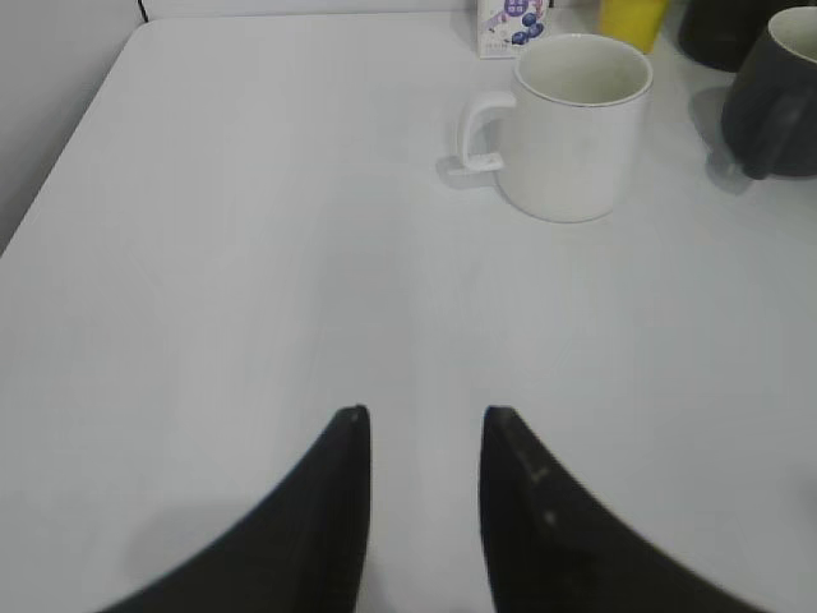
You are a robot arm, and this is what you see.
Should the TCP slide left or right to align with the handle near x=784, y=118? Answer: right
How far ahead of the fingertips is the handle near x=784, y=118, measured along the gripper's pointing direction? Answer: 30.2 cm
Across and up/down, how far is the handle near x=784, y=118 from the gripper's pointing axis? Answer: 22.8 cm to the right and 2.9 cm up
